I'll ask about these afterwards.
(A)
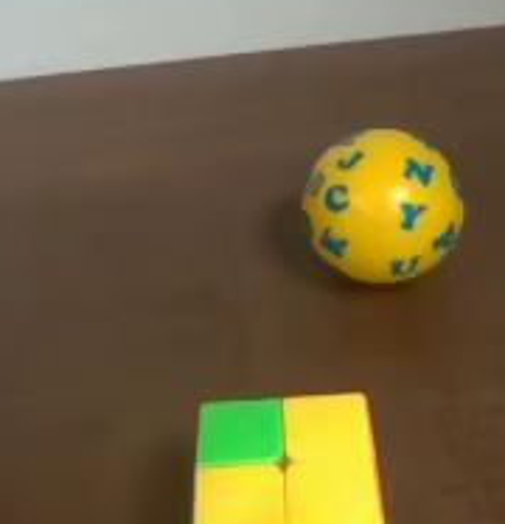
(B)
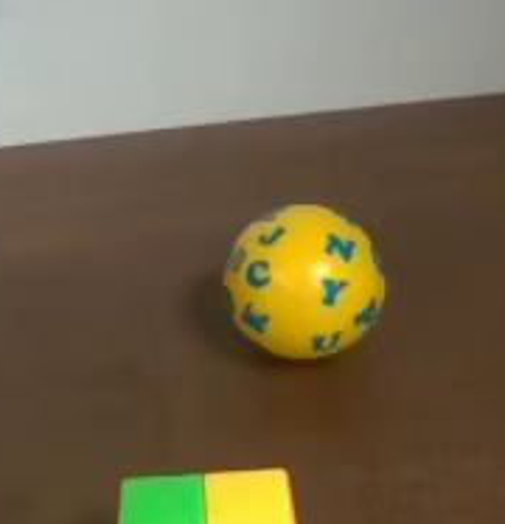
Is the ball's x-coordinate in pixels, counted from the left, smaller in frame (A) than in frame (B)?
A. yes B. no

B

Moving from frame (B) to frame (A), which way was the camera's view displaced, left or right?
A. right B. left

B

